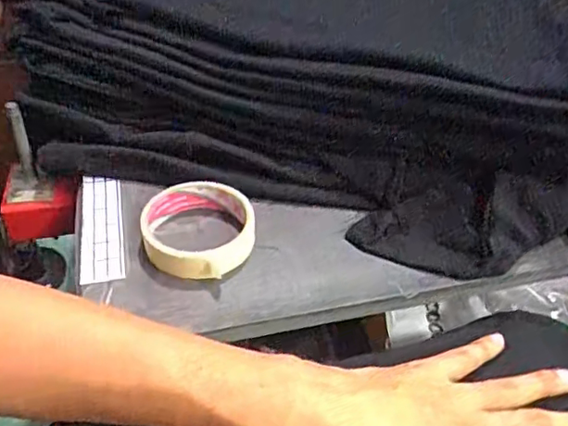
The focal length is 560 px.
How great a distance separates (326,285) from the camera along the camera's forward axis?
1.373ft

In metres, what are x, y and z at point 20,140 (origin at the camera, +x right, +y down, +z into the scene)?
(-0.241, -0.067, 0.513)

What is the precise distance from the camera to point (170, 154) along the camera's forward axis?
0.498m

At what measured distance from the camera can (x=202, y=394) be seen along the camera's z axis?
0.938ft

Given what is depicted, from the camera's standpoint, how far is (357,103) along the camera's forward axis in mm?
466

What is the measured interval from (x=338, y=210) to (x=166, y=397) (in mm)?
240

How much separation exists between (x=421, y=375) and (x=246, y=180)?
23.9cm

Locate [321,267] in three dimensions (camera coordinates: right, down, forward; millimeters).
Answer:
(29, 42, 436)

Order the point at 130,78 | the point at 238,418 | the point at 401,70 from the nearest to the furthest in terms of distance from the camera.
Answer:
the point at 238,418, the point at 401,70, the point at 130,78

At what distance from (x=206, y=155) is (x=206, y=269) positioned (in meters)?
0.129

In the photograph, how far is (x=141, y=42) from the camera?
492 mm

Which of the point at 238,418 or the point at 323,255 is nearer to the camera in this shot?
the point at 238,418

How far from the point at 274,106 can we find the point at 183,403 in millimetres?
270

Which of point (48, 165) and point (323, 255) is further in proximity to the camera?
point (48, 165)

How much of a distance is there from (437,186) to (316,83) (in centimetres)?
13.2

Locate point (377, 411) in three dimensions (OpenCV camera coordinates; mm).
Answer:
(49, 103, 291)

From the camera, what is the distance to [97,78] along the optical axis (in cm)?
51.2

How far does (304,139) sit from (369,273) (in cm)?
13.1

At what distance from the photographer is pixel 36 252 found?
559mm

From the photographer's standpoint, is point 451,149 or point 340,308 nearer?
point 340,308

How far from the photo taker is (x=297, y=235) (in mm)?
463

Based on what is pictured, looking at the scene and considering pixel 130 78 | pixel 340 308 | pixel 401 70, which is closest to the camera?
pixel 340 308

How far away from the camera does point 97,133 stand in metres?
0.522
